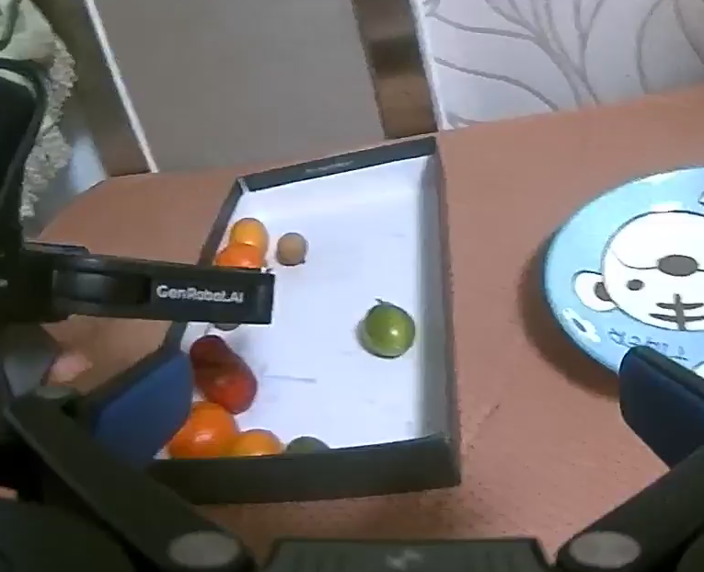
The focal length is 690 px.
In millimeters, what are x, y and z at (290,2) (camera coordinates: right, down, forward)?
(-64, -276, 629)

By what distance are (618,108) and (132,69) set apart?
0.51 m

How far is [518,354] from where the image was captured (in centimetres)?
38.2

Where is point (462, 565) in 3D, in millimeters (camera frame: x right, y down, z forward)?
(9, 25, 57)

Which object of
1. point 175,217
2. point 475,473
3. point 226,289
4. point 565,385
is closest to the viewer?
point 226,289

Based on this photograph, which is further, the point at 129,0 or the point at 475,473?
the point at 129,0

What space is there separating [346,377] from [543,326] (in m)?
0.12

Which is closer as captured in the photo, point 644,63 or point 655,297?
point 655,297

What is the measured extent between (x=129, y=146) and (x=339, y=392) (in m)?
0.48

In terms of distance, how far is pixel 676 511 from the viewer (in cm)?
6.3

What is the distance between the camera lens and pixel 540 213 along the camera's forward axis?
48.6cm

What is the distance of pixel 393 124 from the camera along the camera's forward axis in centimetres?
69.3

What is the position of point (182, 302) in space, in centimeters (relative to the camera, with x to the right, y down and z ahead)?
(-6.2, 0.7, 24.6)

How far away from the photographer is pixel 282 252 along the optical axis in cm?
50.5

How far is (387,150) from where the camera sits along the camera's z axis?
53.9 cm

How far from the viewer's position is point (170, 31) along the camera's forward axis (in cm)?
66.3

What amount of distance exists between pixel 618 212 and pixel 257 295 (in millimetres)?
271

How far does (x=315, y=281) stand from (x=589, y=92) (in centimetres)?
41.4

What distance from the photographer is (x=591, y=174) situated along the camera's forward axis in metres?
0.51

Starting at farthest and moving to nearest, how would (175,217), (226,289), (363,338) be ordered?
(175,217) → (363,338) → (226,289)

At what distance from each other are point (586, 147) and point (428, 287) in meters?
0.21

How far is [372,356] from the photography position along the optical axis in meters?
0.41

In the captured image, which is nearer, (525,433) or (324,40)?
(525,433)
